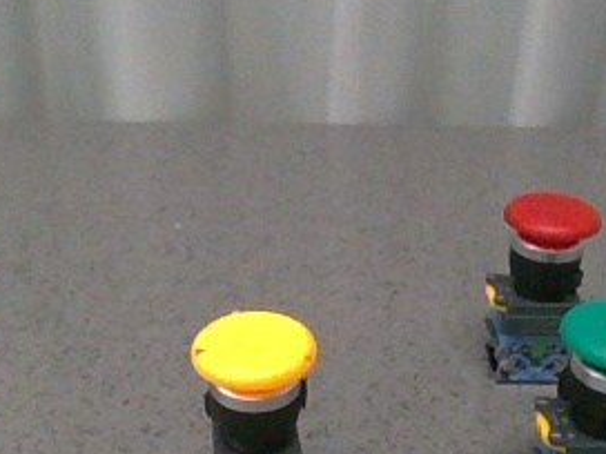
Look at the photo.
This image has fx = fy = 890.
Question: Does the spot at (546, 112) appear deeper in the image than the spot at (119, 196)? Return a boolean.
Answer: true

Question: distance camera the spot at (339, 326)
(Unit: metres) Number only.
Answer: 0.421

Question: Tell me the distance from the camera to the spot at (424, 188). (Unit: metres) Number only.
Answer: 0.574

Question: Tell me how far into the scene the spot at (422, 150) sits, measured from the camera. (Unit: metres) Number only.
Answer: 0.638

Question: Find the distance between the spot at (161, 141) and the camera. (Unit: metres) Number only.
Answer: 0.651

